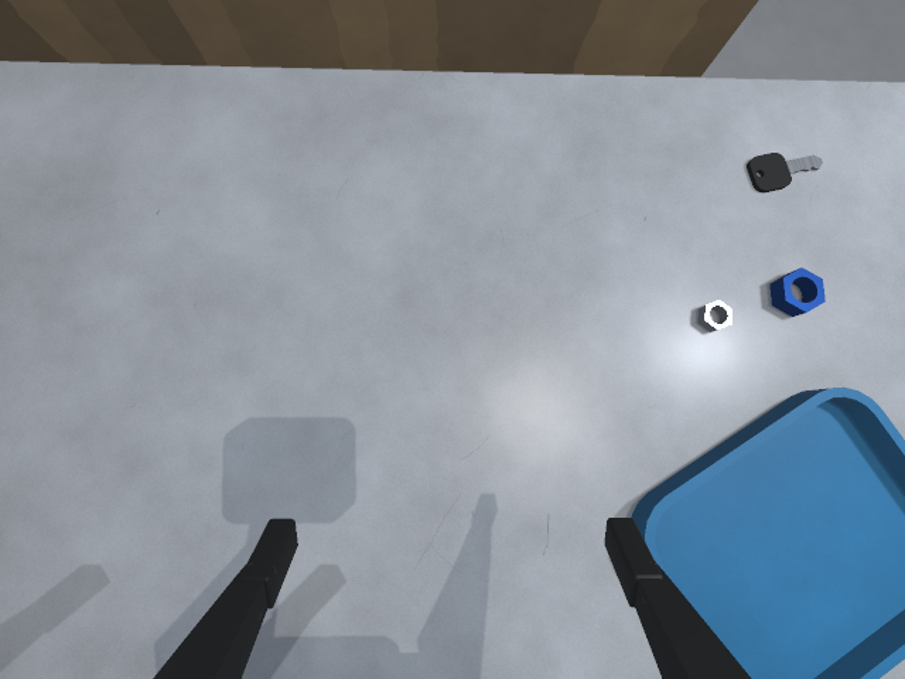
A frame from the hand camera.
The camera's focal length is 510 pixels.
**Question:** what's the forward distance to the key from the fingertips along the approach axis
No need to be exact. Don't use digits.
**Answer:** Seventeen centimetres

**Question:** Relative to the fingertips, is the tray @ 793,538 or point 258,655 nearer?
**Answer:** Point 258,655

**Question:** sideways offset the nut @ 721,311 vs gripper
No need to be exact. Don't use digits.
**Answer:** Thirteen centimetres right

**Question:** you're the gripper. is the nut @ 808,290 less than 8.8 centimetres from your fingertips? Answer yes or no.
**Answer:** No

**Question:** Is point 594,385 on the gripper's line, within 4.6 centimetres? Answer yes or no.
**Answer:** No

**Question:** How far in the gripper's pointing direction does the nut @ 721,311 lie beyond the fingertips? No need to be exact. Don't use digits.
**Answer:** Thirteen centimetres

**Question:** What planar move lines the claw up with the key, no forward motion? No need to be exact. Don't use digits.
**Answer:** Seventeen centimetres right, then eight centimetres up

